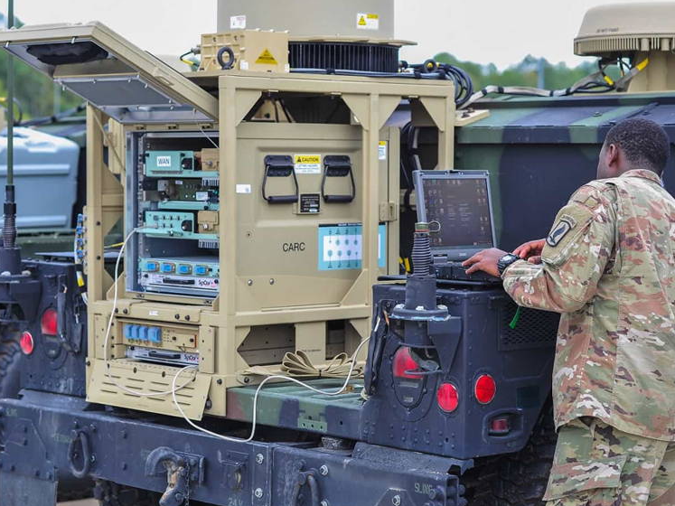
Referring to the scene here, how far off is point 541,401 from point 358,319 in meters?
1.58

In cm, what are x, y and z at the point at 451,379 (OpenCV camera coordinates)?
(41, 46, 770)

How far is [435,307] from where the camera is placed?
7631 millimetres

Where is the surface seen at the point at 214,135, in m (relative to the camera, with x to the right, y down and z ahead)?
(-0.52, -0.50, 9.04)

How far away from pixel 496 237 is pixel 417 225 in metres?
1.80

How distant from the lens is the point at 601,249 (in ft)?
23.9

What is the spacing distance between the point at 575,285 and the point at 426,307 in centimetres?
60

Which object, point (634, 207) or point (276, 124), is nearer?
point (634, 207)

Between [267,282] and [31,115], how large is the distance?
50.4 meters

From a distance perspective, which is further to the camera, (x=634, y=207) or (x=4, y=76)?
(x=4, y=76)

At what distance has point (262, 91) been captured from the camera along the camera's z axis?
8981mm

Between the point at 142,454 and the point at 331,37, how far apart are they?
2025mm

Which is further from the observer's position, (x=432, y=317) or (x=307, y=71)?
(x=307, y=71)

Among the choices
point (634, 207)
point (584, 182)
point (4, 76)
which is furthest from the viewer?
point (4, 76)

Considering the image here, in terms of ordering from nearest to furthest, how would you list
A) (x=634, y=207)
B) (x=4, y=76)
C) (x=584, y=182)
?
(x=634, y=207)
(x=584, y=182)
(x=4, y=76)

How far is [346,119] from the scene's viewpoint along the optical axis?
990 centimetres

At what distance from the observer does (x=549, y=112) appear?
9.58 m

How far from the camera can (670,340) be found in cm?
733

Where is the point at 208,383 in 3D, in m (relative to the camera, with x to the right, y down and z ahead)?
(-0.54, 0.55, 8.90)

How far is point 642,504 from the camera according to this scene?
7.29 m

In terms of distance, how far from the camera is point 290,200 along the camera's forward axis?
9.15 m

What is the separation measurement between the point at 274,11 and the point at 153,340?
157 cm

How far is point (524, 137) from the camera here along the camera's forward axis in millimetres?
9260
